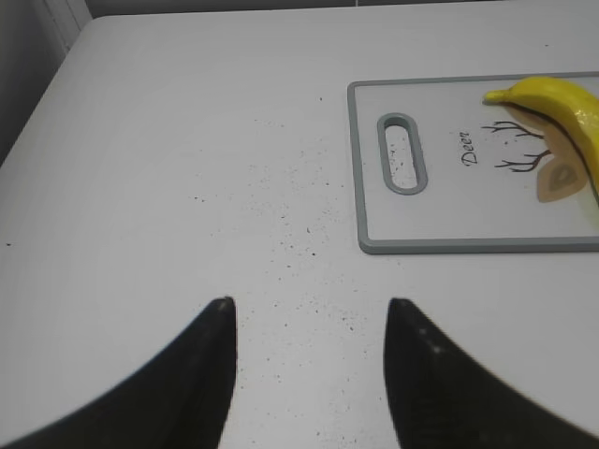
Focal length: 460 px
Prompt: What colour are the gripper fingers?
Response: Black

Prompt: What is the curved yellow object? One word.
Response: Banana

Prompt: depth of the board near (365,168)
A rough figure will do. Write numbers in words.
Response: Four hundred fifty millimetres

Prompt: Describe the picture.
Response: A banana lies on a grey-edged cutting board with a deer design on a white surface, with two dark gripper fingers in the foreground.

